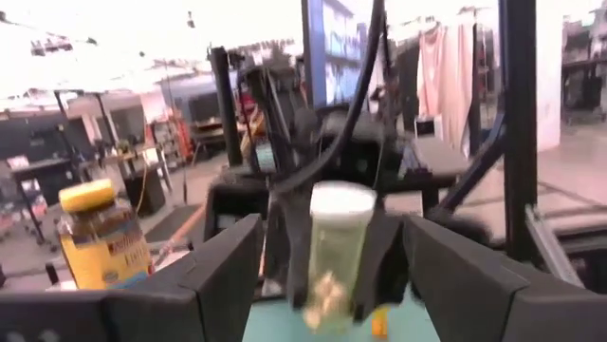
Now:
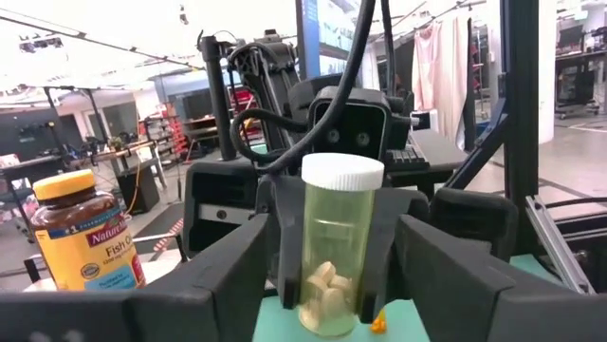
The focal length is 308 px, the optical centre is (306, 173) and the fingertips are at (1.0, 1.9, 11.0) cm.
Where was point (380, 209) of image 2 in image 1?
[373, 230]
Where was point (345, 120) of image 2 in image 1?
[347, 150]
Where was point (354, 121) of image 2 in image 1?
[354, 150]
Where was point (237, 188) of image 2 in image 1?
[251, 203]
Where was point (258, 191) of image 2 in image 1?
[270, 210]
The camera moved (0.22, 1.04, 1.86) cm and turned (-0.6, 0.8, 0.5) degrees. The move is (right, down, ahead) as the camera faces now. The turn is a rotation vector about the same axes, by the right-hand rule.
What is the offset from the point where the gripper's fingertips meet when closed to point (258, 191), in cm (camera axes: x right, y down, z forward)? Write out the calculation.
Match in image 1: (270, 210)
Lens distortion: small
Corrected for the turn = (270, 210) rotated by (0.6, -0.8, -0.5) degrees = (266, 207)
Parallax in y = 207 - 191 = 16 px
Pixels from centre = 207 - 173 = 34 px
Depth = (focal length * move down - pixels from centre * move ahead) / parallax = (308 * 1.04 - 34 * 1.86) / 16 = (320.32 - 63.24) / 16 = 257.08 / 16 = 16.1 cm
Right of the camera = (x - centre x) * depth / focal length = (258 - 306) * 16.1 / 308 = -2.5 cm
Down from the camera = (y - centre y) * depth / focal length = (191 - 173) * 16.1 / 308 = 0.9 cm
From the fingertips = (right, down, depth) - fingertips = (-2.5, 0.9, 16.1) - (1.0, 1.9, 11.0) = (-3.5, -1.0, 5.1) cm
Would closing now pinch that exact spot? no
